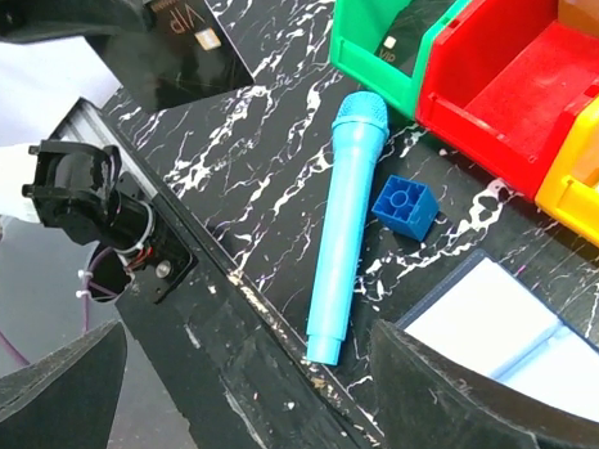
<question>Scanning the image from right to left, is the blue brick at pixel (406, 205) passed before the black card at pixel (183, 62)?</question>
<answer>Yes</answer>
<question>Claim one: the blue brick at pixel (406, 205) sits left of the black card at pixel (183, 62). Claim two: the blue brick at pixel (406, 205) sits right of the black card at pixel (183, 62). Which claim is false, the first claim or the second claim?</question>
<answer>The first claim</answer>
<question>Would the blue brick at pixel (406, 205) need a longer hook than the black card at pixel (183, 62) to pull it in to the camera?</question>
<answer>Yes</answer>
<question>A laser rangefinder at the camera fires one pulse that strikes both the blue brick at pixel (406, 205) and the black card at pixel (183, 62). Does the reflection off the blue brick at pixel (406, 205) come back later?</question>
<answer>Yes</answer>
